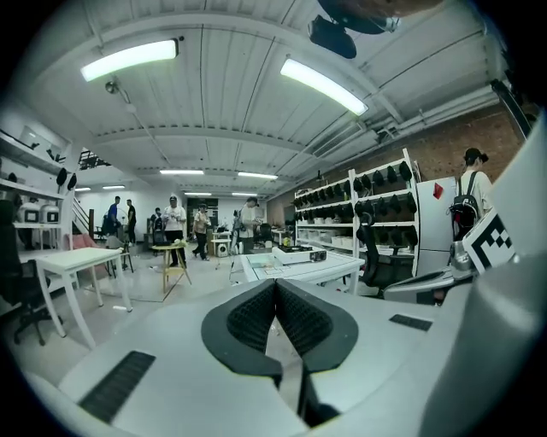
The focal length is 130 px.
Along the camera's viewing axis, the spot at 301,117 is 2.04 m out.
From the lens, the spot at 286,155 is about 3.55 m away.
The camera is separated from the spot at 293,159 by 3.52 m.
